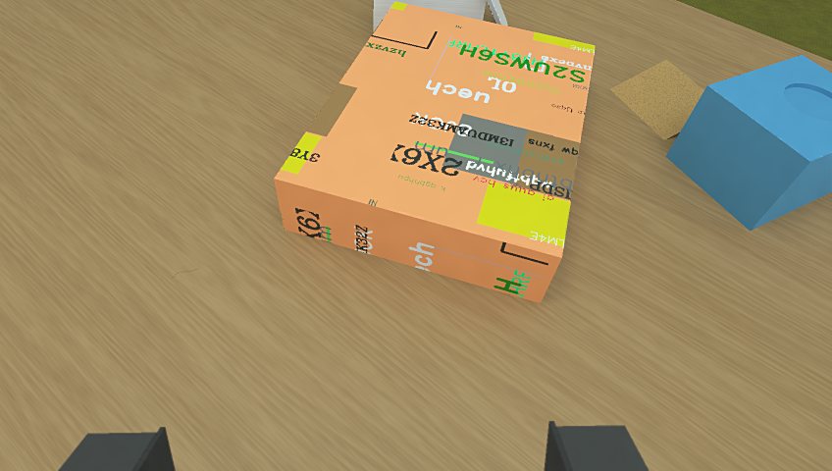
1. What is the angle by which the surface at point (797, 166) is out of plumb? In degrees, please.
0°
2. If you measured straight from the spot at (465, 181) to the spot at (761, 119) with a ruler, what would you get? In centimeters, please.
18.5 cm
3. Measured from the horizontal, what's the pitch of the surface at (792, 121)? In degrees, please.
0°
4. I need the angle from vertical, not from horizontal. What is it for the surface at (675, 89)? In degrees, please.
71°
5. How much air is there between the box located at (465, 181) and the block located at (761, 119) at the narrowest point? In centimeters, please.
6.9 cm
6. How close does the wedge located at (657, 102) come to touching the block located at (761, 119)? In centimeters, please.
1.1 cm
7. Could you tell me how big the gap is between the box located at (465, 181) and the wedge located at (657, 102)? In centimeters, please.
3.1 cm
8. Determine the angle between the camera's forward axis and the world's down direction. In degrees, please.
39°
